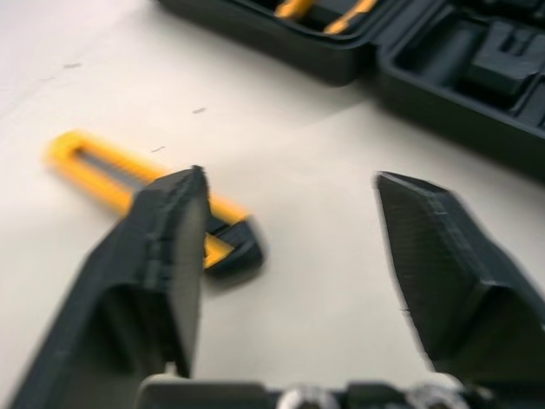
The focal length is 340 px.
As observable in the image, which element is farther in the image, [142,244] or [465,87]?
[465,87]

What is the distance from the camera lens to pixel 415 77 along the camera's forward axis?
0.17 m

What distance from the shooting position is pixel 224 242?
5.96 inches

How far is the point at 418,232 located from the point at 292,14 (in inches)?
7.35

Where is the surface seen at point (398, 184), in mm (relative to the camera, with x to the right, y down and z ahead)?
(31, -5, 84)

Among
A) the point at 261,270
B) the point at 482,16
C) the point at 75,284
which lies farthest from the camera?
the point at 482,16

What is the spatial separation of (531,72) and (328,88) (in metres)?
0.10

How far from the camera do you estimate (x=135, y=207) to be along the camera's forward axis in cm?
6.9

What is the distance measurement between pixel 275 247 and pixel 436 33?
0.16m

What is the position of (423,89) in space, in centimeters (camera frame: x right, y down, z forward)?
(7.5, -5.7, 16.6)

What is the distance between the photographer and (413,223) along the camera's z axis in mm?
77

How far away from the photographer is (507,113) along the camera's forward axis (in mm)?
168

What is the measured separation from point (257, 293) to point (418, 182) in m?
0.08

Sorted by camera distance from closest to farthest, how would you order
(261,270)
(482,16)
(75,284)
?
(75,284) < (261,270) < (482,16)

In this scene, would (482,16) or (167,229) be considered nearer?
(167,229)

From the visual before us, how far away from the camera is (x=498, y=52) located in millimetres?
177

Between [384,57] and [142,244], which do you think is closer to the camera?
[142,244]

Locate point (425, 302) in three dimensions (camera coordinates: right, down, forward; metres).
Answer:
(0.033, 0.021, 0.072)

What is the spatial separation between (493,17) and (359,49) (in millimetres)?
88

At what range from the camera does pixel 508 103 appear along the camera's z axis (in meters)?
0.17

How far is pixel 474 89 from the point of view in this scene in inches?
6.95

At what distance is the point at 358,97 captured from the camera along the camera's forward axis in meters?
0.20
